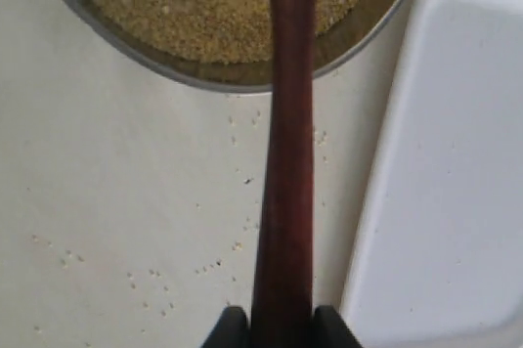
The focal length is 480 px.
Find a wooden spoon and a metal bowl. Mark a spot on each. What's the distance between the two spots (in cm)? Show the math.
Wooden spoon: at (282, 288), depth ≈ 10.7 cm
Metal bowl: at (347, 38), depth ≈ 17.6 cm
Difference across the image ≈ 8.4 cm
Depth difference = 17.6 - 10.7 = 6.9 cm
Straight-line distance = √(difference across the image² + depth difference²) = √(8.4² + 6.9²) = 10.9 cm
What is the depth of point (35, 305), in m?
0.23
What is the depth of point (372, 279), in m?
0.31
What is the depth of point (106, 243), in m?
0.23
